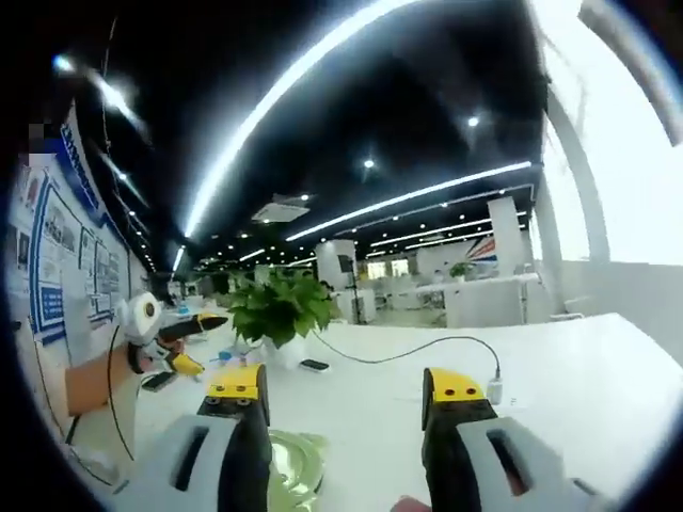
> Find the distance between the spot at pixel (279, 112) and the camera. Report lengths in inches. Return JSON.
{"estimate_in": 81.0}
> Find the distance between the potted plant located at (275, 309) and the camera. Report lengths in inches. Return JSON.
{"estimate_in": 24.8}
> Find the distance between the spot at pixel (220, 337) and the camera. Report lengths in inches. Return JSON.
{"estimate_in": 46.6}
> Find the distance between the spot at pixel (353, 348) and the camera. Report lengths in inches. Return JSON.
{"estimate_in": 35.3}
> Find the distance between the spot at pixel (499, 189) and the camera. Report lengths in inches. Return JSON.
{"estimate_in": 165.5}
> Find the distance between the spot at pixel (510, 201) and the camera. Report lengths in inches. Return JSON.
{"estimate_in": 173.0}
